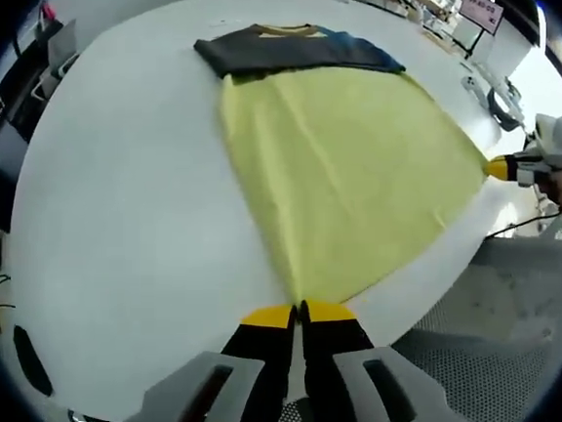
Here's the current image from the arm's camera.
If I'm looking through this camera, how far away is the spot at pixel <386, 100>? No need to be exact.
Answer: approximately 0.23 m
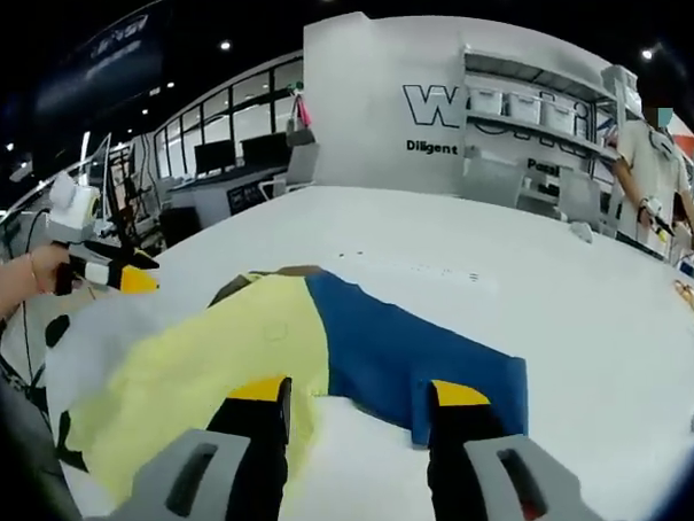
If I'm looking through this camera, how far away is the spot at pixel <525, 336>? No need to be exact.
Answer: approximately 0.22 m
